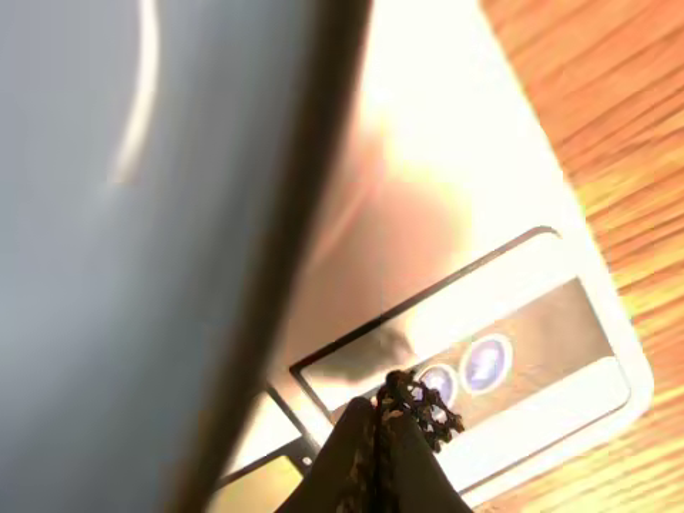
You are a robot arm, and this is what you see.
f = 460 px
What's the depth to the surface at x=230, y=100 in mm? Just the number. 110
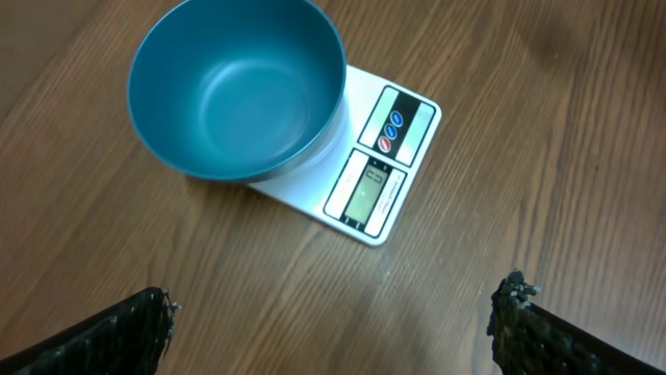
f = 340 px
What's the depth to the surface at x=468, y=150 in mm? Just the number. 330
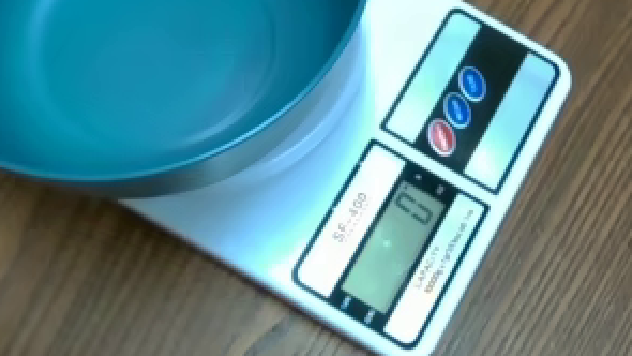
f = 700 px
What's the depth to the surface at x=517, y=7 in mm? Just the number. 333
